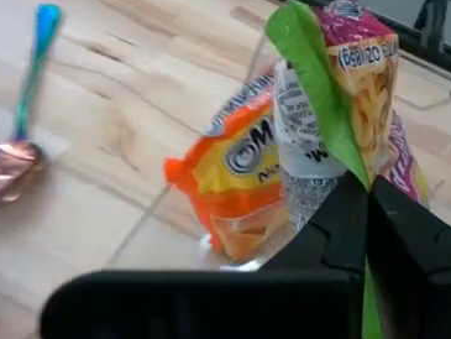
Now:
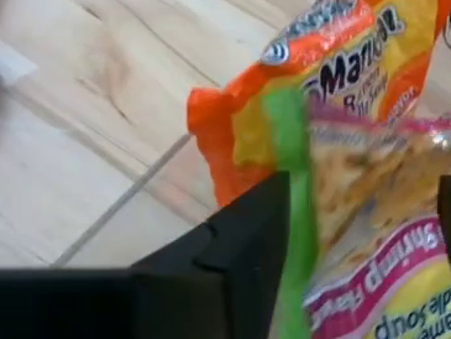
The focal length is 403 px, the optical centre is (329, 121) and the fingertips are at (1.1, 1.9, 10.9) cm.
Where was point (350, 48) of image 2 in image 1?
[269, 113]
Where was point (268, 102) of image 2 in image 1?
[213, 155]
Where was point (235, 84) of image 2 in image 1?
[189, 152]
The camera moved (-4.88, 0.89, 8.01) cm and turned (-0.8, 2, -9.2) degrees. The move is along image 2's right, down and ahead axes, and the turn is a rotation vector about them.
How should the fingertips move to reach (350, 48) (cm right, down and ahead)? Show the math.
In image 1: (269, 113)
Lens distortion: small
With the camera's turn undone = (269, 113) rotated by (0.8, -2, 9.2) degrees = (257, 97)
Disparity in x = 257 - 350 = -93 px
Pixels from centre = 257 - 329 = -72 px
Depth = (focal length · move right - pixels from centre · move ahead) / disparity = (403 · (-4.88) - (-72) · 8.01) / (-93) = (-1966.64 - (-576.72)) / (-93) = -1389.92 / (-93) = 14.9 cm
Right of the camera = (x - centre x) · depth / focal length = (350 - 329) · 14.9 / 403 = 0.8 cm
Down from the camera = (y - centre y) · depth / focal length = (48 - 121) · 14.9 / 403 = -2.7 cm
From the fingertips = (right, down, depth) - fingertips = (0.8, -2.7, 14.9) - (1.1, 1.9, 10.9) = (-0.3, -4.6, 4.0) cm
Would the fingertips close on that exact spot? no
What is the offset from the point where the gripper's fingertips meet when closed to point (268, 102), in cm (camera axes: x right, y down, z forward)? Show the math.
In image 1: (213, 155)
Lens distortion: small
With the camera's turn undone = (213, 155) rotated by (0.8, -2, 9.2) degrees = (194, 129)
Disparity in x = 194 - 268 = -74 px
Pixels from centre = 194 - 329 = -135 px
Depth = (focal length · move right - pixels from centre · move ahead) / disparity = (403 · (-4.88) - (-135) · 8.01) / (-74) = (-1966.64 - (-1081.35)) / (-74) = -885.29 / (-74) = 12.0 cm
Right of the camera = (x - centre x) · depth / focal length = (268 - 329) · 12.0 / 403 = -1.8 cm
Down from the camera = (y - centre y) · depth / focal length = (102 - 121) · 12.0 / 403 = -0.6 cm
From the fingertips = (right, down, depth) - fingertips = (-1.8, -0.6, 12.0) - (1.1, 1.9, 10.9) = (-2.9, -2.5, 1.1) cm
Would the fingertips close on that exact spot? no
